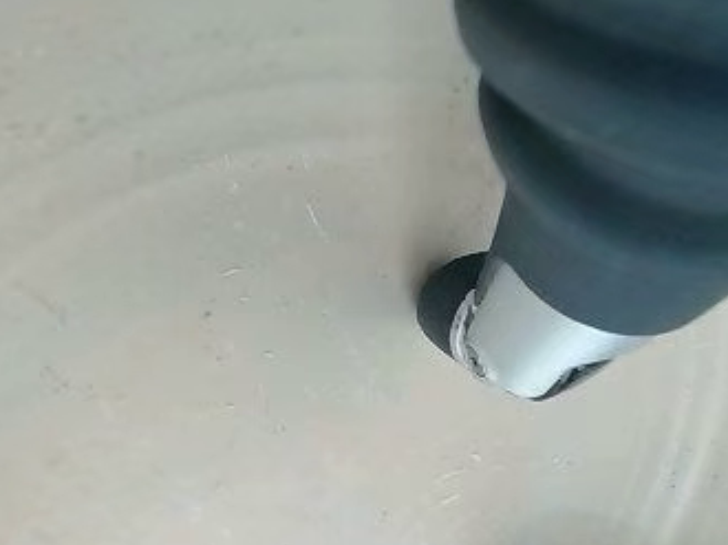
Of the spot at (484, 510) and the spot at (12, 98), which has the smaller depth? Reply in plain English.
Between the spot at (484, 510) and the spot at (12, 98), the one that comes first in depth is the spot at (12, 98).
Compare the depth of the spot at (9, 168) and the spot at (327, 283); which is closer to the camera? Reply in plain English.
Weighing the spot at (9, 168) against the spot at (327, 283) for camera distance, the nearer is the spot at (9, 168).
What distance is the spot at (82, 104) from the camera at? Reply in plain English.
The spot at (82, 104) appears at a camera distance of 3.2 inches.
